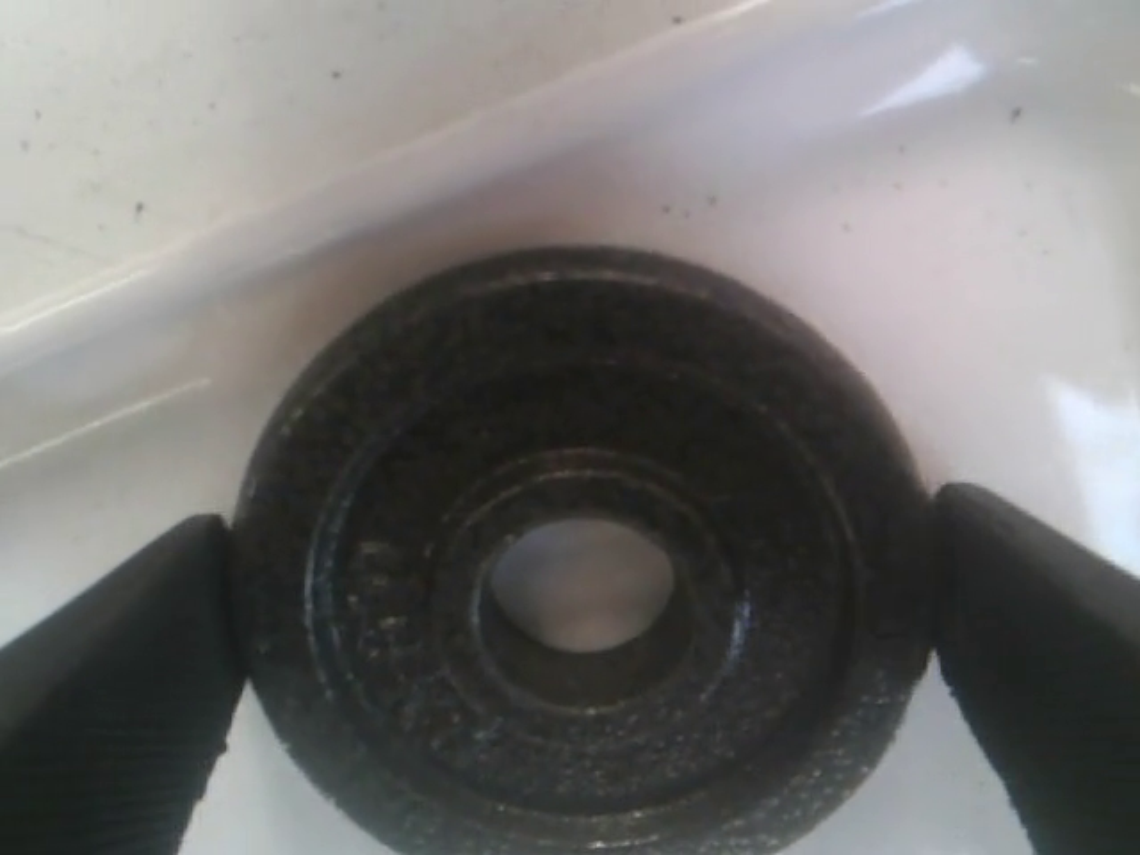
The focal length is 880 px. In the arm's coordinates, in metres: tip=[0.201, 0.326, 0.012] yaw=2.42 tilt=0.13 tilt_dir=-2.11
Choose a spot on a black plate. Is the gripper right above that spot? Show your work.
Black plate: pixel (581, 569)
Going straight down, the gripper lands at: (562, 621)
Error right in the image ≈ 0.002 m
Error up in the image ≈ 0.007 m
Image right, in the arm's axes = (cos(yaw), sin(yaw)) = (cos(2.42), sin(2.42)) = (-0.751, 0.661)
Image up, in the arm's axes = (-sin(yaw), cos(yaw)) = (-0.661, -0.751)
Move = error right · image right + error up · image up = 0.002 · (-0.751, 0.661) + 0.007 · (-0.661, -0.751) = (-0.006, -0.004) m
Target = tip + move = (0.201, 0.326) + (-0.006, -0.004) = (0.195, 0.322) m
Distance to move = √((-0.006)² + (-0.004)²) = 0.007 m
Lined up (within 0.02 m)? 0.007 < 0.02, so yes
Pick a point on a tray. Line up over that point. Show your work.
Tray: pixel (998, 232)
Going straight down, the gripper lands at: (562, 621)
Error right in the image ≈ 0.056 m
Error up in the image ≈ 0.053 m
Image right, in the arm's axes = (cos(yaw), sin(yaw)) = (cos(2.42), sin(2.42)) = (-0.751, 0.661)
Image up, in the arm's axes = (-sin(yaw), cos(yaw)) = (-0.661, -0.751)
Move = error right · image right + error up · image up = 0.056 · (-0.751, 0.661) + 0.053 · (-0.661, -0.751) = (-0.077, -0.003) m
Target = tip + move = (0.201, 0.326) + (-0.077, -0.003) = (0.124, 0.323) m
Distance to move = √((-0.077)² + (-0.003)²) = 0.077 m
Already lined up (within 0.02 m)? 0.077 ≥ 0.02, so no
